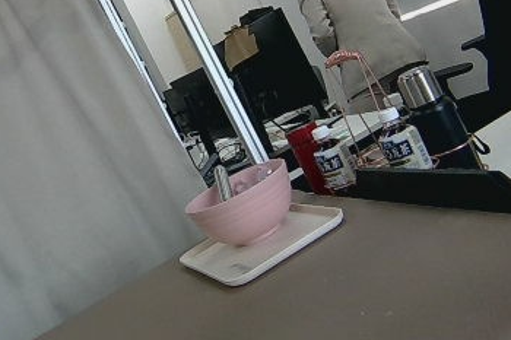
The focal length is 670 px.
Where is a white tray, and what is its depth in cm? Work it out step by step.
Position in the image: (225, 263)
Endpoints: (200, 272), (342, 213)
Span in the image = √((342 - 200)² + (272 - 213)²) = 154 px
Physical span ≈ 25.9 cm
Distance from the camera = focal length · physical span / span in the image = 670 · 25.9 / 154 = 112.7 cm
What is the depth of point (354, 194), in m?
1.201
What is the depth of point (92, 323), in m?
1.180
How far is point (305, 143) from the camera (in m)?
1.268
